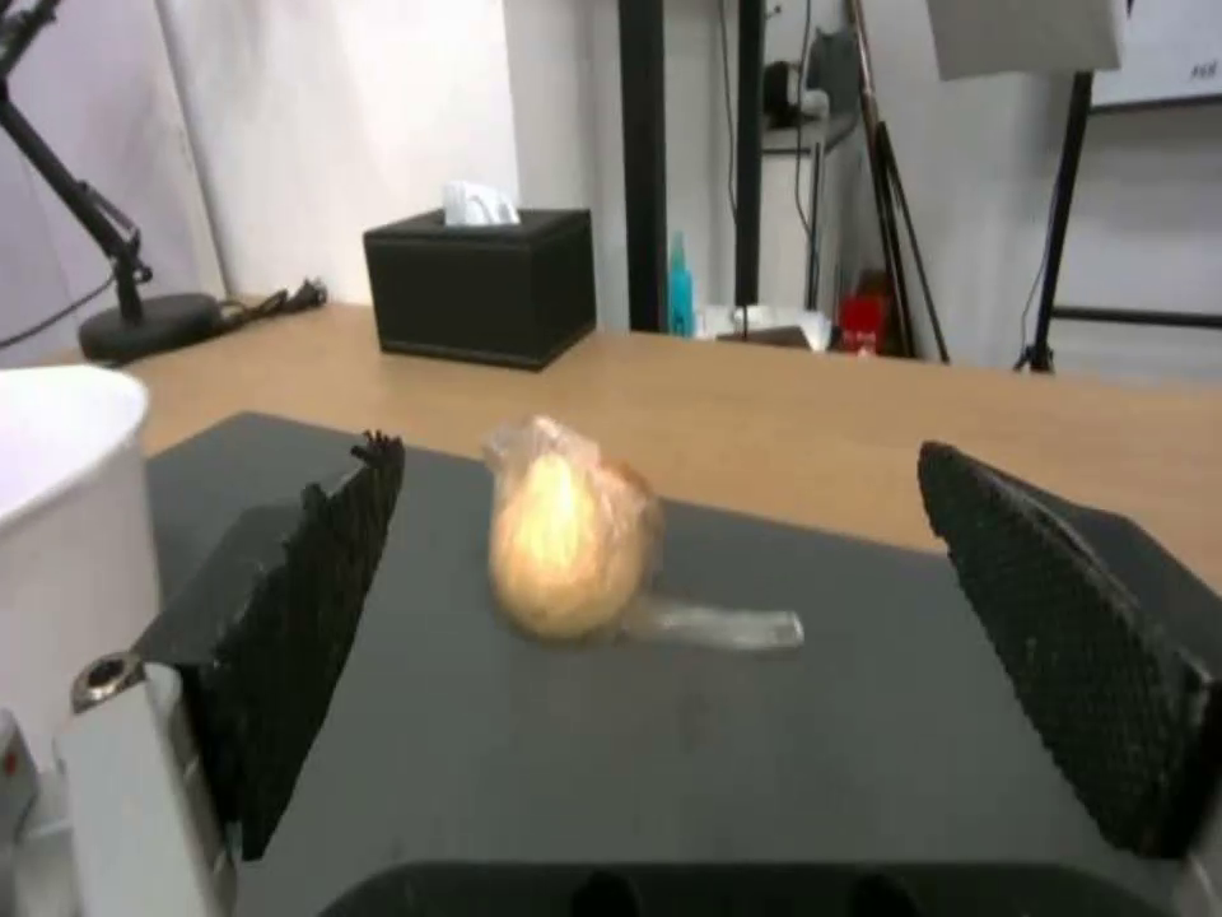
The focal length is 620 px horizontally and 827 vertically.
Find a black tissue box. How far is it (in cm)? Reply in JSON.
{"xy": [481, 294], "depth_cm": 57.6}
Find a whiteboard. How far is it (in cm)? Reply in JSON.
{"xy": [1156, 59], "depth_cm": 184.2}
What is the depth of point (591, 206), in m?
0.81
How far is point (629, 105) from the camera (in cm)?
71.8
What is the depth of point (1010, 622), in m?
0.10
